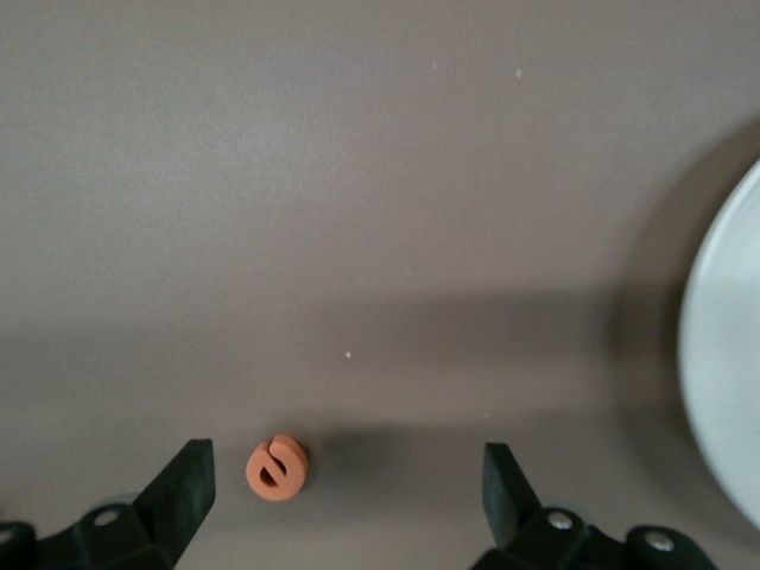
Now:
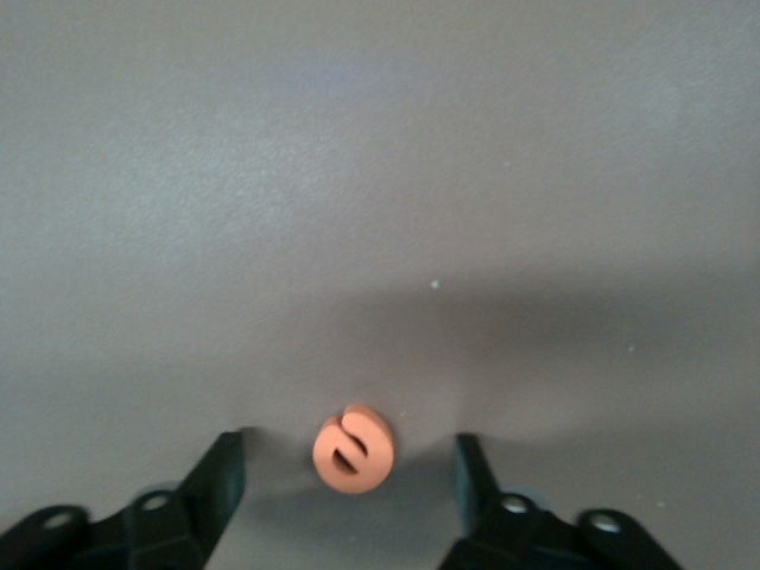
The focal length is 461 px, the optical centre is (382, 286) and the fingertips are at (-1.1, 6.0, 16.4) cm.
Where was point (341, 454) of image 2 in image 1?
[267, 472]
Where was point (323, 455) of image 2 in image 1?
[253, 471]
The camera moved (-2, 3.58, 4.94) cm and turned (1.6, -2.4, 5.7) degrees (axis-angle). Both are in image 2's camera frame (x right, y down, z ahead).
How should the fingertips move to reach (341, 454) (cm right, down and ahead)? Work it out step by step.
In image 1: (267, 472)
Lens distortion: small
Corrected for the turn = (267, 472) rotated by (-1.6, 2.4, -5.7) degrees = (306, 495)
Disparity in y = 495 - 454 = 41 px
Pixels from centre = 495 - 286 = 209 px
Depth = (focal length × move down - pixels from centre × move ahead) / disparity = (461 × 3.58 - 209 × 4.94) / 41 = (1650.38 - 1032.46) / 41 = 617.92 / 41 = 15.1 cm
Right of the camera = (x - centre x) × depth / focal length = (341 - 382) × 15.1 / 461 = -1.3 cm
Down from the camera = (y - centre y) × depth / focal length = (454 - 286) × 15.1 / 461 = 5.5 cm
From the fingertips = (right, down, depth) - fingertips = (-1.3, 5.5, 15.1) - (-1.1, 6.0, 16.4) = (-0.2, -0.5, -1.3) cm
Between the fingers? yes
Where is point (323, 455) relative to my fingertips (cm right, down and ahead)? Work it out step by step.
In image 1: (253, 471)
Lens distortion: small
Corrected for the turn = (253, 471) rotated by (-1.6, 2.4, -5.7) degrees = (292, 495)
Disparity in y = 495 - 455 = 40 px
Pixels from centre = 495 - 286 = 209 px
Depth = (focal length × move down - pixels from centre × move ahead) / disparity = (461 × 3.58 - 209 × 4.94) / 40 = (1650.38 - 1032.46) / 40 = 617.92 / 40 = 15.4 cm
Right of the camera = (x - centre x) × depth / focal length = (323 - 382) × 15.4 / 461 = -2.0 cm
Down from the camera = (y - centre y) × depth / focal length = (455 - 286) × 15.4 / 461 = 5.6 cm
From the fingertips = (right, down, depth) - fingertips = (-2.0, 5.6, 15.4) - (-1.1, 6.0, 16.4) = (-0.9, -0.4, -1.0) cm
Between the fingers? yes
